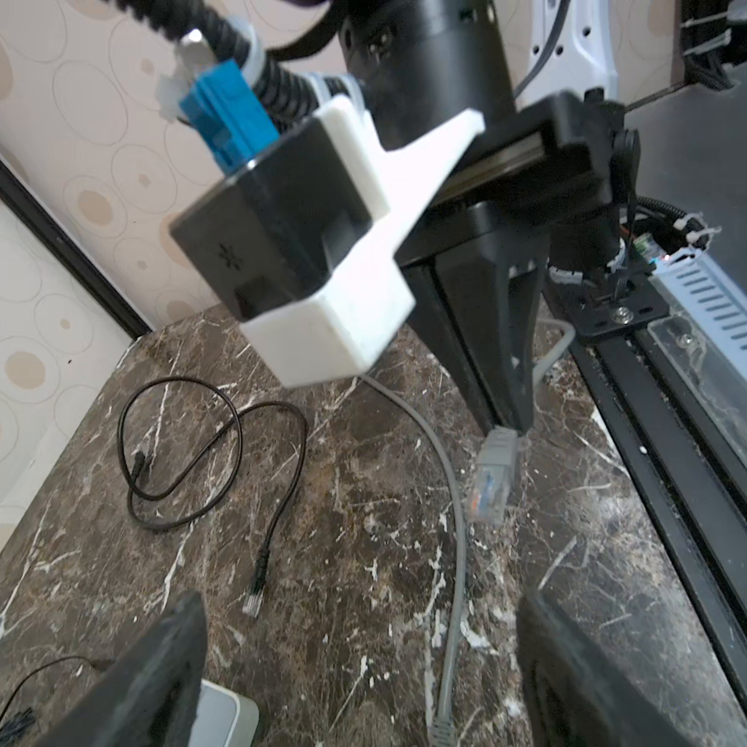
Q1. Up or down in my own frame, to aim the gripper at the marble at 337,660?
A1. down

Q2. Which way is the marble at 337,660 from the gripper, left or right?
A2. left

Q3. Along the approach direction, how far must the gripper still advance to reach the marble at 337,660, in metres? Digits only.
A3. 0.109

